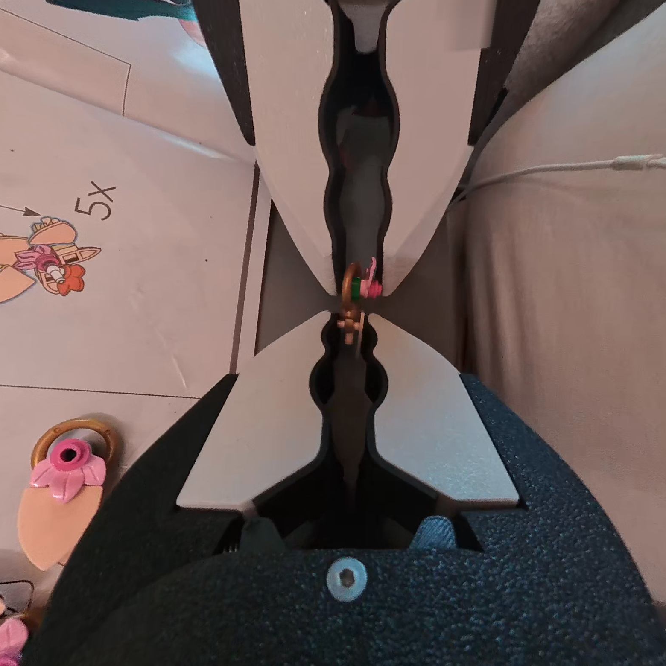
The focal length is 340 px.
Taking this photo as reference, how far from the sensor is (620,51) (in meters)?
0.14

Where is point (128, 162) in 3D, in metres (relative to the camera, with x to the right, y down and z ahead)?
(-0.073, -0.061, 0.129)

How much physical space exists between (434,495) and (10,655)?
0.10 metres

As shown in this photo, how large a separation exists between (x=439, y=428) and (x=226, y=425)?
0.05 meters

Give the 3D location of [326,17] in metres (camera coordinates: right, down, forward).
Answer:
(-0.001, -0.083, 0.093)

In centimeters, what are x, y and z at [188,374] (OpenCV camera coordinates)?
(-4.9, 1.5, 11.8)

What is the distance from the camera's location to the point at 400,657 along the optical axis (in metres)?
0.04

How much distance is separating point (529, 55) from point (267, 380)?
0.22 metres

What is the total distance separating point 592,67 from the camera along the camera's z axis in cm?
14.7

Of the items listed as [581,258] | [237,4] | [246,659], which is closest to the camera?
[246,659]

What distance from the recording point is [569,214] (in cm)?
13.0

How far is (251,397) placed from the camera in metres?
0.09

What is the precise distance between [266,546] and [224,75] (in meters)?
0.12

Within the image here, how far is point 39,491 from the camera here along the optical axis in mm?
88

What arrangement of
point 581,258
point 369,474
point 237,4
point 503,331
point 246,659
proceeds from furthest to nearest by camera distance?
point 503,331 > point 581,258 > point 237,4 > point 369,474 > point 246,659

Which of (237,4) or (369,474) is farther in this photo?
(237,4)

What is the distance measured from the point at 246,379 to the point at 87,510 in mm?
52

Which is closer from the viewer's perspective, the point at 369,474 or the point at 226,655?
the point at 226,655

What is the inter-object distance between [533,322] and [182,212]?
0.467 ft

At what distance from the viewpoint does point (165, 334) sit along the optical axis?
0.390 feet

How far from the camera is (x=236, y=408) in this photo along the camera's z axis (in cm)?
8.5

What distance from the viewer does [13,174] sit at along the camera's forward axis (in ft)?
0.37

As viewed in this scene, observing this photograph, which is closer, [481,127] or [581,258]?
[481,127]
